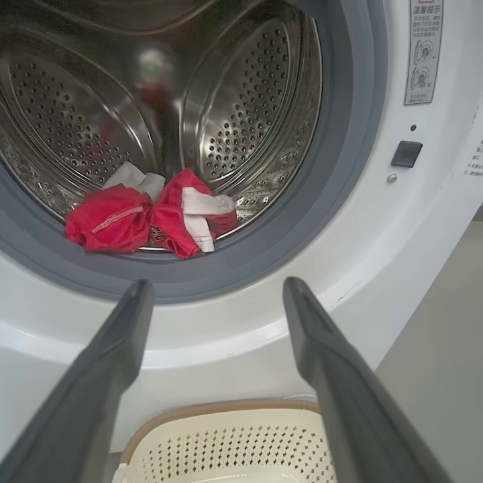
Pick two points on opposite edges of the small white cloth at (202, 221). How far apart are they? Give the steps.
Actual size ≈ 5.8 cm
Endpoints: (197, 244), (209, 195)
Size in pixels = √((209 − 197)² + (244 − 195)²) = 50 px
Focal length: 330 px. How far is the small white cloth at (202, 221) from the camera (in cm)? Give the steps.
Distance from the camera = focal length × actual size ÷ size in pixels = 330 × 5.8 ÷ 50 = 38.3 cm
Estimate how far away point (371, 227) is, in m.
0.315
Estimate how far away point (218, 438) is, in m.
0.430
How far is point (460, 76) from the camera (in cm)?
24.2
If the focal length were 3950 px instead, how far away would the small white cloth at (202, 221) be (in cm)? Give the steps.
Distance from the camera = focal length × actual size ÷ size in pixels = 3950 × 5.8 ÷ 50 = 458.2 cm
